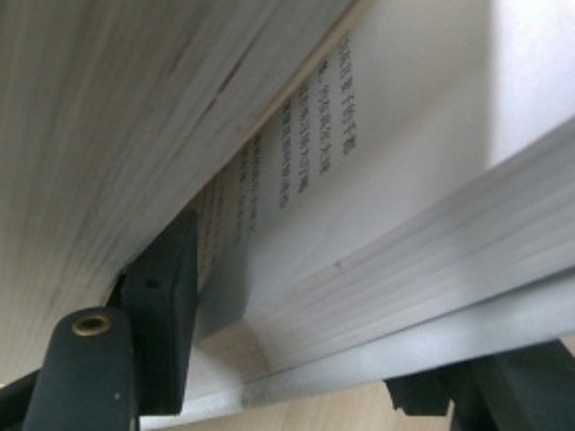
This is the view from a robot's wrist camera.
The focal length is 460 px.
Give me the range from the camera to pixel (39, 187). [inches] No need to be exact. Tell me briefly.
From the lens, pixel (39, 187) is about 3in away.
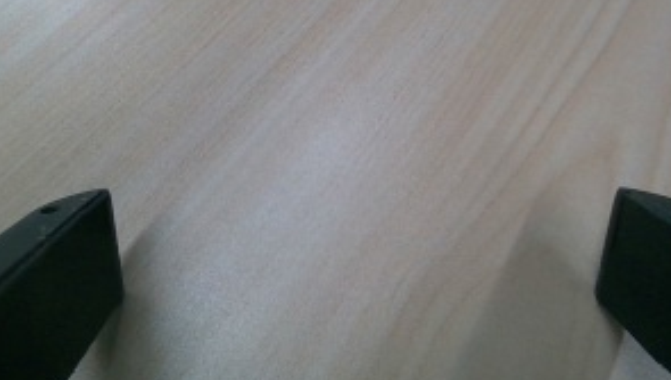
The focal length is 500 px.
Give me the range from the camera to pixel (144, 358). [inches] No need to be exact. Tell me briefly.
From the lens, pixel (144, 358) is about 4in away.
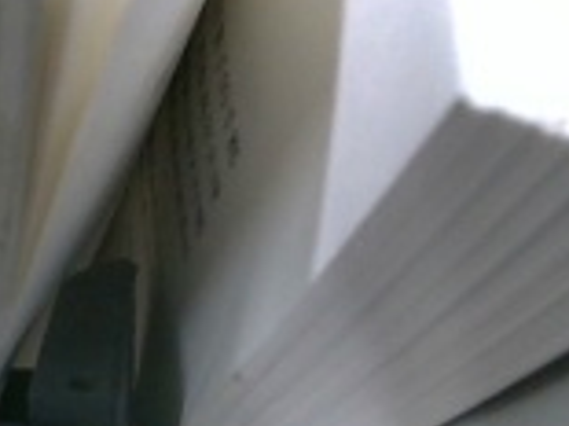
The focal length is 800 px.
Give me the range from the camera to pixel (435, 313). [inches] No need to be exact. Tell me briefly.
From the lens, pixel (435, 313) is about 2in away.
